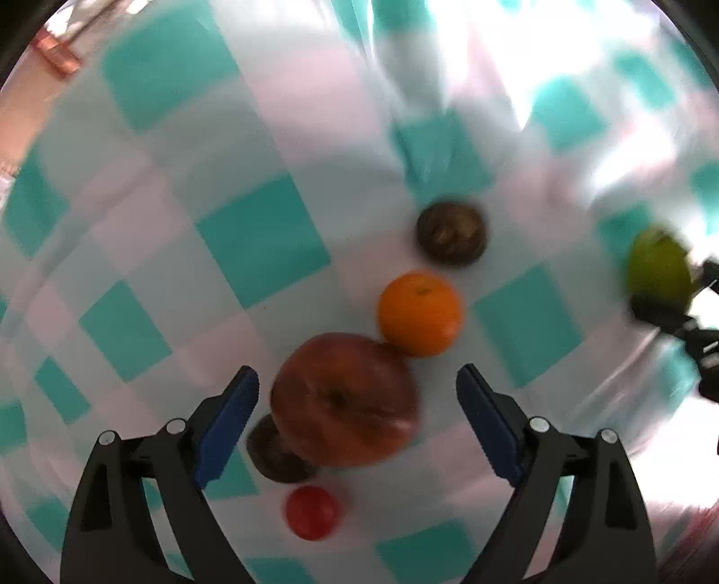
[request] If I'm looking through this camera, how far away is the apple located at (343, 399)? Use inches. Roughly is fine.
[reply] 4 inches.
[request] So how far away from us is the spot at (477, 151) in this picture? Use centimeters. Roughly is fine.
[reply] 14 centimeters.
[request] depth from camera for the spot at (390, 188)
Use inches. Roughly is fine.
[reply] 5 inches.
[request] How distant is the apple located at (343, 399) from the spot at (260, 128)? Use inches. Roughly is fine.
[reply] 5 inches.
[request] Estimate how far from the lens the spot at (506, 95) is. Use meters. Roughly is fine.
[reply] 0.12 meters.
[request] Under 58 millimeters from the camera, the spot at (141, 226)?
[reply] No.
